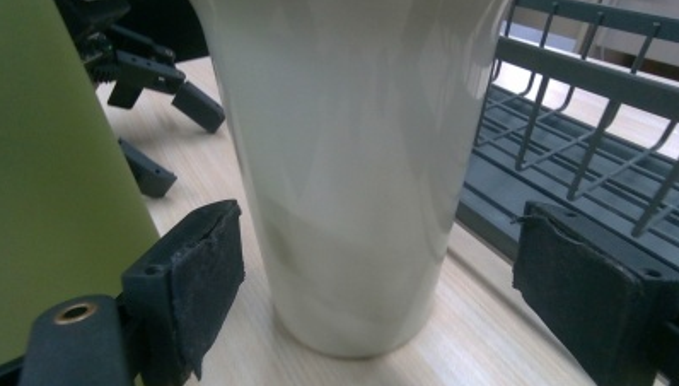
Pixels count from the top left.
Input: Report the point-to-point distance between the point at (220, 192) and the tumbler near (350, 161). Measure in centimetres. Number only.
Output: 17.1
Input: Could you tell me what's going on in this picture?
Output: A glossy off-white cup stands on a light wood-grain surface between two black gripper fingers. A plain green object fills the left edge, and a dark wire rack sits on the right. Some more black mechanical parts are visible at the upper left.
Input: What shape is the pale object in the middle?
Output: Round, tapering towards the bottom
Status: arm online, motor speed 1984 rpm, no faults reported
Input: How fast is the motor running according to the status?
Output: 1984 rpm
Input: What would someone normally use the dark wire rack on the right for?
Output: Holding or draining dishes
